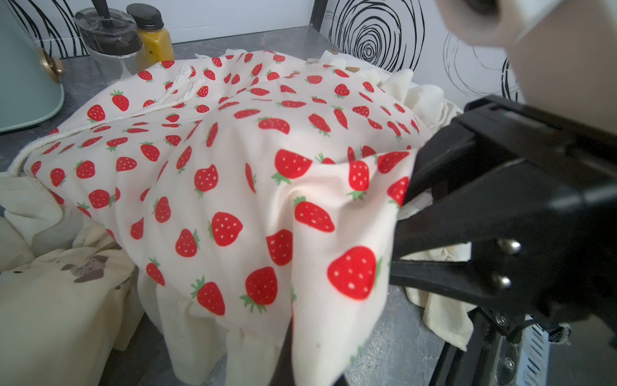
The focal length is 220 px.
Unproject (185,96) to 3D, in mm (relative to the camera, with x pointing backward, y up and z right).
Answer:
(-316, 135, -177)

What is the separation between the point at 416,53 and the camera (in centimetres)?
57.8

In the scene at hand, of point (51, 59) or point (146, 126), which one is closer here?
point (146, 126)

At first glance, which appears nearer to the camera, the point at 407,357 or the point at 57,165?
the point at 57,165

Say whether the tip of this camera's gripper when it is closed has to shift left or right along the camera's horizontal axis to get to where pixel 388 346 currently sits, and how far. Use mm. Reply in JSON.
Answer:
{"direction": "right", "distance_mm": 103}

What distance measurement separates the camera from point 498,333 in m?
0.31

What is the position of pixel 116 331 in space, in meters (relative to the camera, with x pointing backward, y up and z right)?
(-0.182, -0.108, -0.161)

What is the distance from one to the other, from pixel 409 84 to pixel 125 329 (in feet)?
1.34

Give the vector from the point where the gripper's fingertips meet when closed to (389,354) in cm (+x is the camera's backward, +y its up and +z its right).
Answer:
(-17.0, -13.3, 10.2)

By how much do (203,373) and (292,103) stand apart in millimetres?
227

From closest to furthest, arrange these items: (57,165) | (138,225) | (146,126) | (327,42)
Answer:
(138,225) < (57,165) < (146,126) < (327,42)

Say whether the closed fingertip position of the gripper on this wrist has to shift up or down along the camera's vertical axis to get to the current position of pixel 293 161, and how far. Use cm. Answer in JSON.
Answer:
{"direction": "up", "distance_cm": 6.5}

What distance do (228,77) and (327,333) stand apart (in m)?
0.37

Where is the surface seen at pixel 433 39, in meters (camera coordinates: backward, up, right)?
(-0.540, 0.365, 0.318)

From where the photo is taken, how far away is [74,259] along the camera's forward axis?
0.18m

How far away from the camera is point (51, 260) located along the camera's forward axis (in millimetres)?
181

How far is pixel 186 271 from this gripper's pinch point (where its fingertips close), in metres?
0.09

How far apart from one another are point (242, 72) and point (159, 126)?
0.458ft

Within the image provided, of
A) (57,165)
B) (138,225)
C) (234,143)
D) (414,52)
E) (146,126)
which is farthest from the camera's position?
(414,52)

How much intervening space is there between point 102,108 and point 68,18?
0.841 feet

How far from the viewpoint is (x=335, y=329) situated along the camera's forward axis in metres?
0.07

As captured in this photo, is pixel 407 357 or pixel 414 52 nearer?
pixel 407 357

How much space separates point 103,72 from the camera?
29.8 cm

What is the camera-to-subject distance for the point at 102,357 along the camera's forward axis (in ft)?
0.53

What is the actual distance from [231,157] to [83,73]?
0.45m

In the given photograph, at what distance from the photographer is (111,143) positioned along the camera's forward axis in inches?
8.73

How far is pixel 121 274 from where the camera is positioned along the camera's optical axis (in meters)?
0.18
